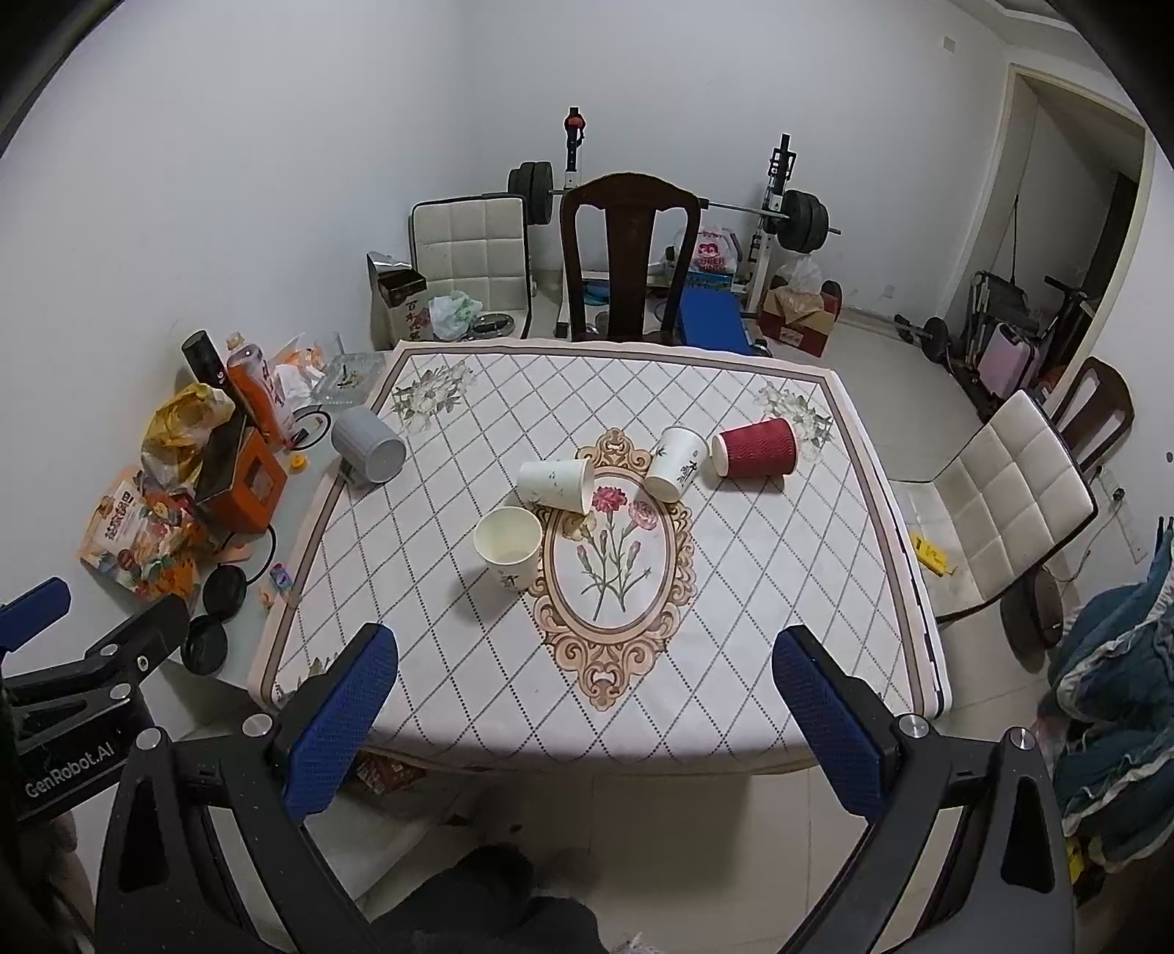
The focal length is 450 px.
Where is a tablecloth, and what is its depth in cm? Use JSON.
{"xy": [771, 588], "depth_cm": 53.7}
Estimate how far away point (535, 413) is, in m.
0.719
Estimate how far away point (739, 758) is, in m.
0.420
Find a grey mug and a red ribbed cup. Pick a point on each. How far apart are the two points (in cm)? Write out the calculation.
Grey mug: pixel (369, 456), depth ≈ 57.4 cm
Red ribbed cup: pixel (756, 448), depth ≈ 59.5 cm
Difference across the image ≈ 53.6 cm
Depth difference = 59.5 − 57.4 = 2.1 cm
Distance = √(difference across the image² + depth difference²) = √(53.6² + 2.1²) = 53.6 cm
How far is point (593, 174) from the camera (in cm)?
191.7
